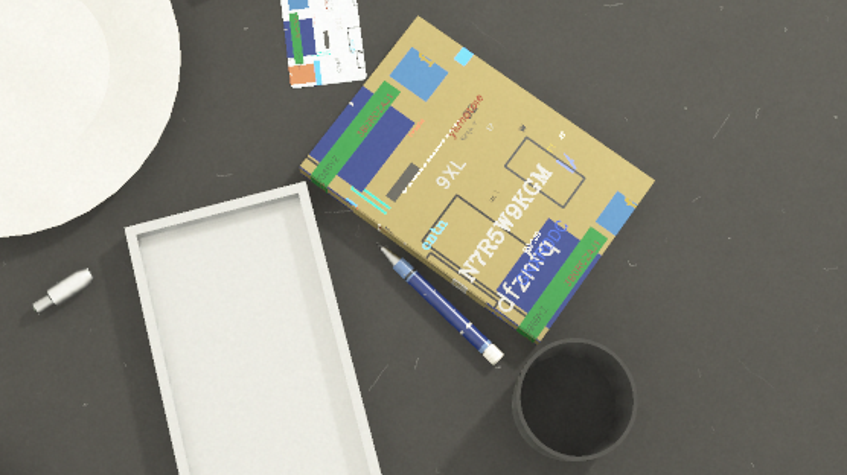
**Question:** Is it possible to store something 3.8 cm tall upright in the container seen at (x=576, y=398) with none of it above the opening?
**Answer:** Yes.

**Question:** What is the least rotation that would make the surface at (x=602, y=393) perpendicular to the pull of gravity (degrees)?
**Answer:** 1

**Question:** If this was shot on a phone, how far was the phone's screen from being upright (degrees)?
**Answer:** 78

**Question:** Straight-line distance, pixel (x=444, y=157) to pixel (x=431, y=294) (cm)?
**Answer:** 9.4

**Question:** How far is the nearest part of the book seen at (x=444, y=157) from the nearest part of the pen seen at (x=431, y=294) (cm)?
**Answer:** 0.6

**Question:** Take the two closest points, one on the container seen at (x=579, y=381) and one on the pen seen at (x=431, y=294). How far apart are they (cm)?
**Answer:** 1.7

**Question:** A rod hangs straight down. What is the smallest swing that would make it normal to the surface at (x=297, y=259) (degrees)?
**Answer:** 0

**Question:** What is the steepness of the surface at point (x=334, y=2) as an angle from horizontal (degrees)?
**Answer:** 0

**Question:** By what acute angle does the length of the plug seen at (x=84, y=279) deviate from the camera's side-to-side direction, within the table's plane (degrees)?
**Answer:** 35

